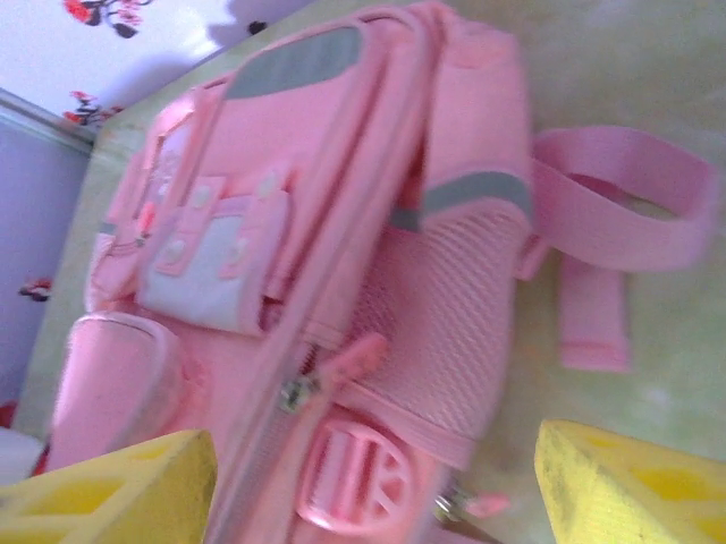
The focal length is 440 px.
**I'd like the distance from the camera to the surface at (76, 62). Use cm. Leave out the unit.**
51.5

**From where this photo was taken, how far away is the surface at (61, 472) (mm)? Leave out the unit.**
72

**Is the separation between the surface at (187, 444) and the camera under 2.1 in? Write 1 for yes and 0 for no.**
0

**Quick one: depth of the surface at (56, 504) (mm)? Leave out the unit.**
68

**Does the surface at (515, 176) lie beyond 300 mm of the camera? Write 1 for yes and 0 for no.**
0

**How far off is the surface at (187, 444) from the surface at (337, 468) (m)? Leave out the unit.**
0.081

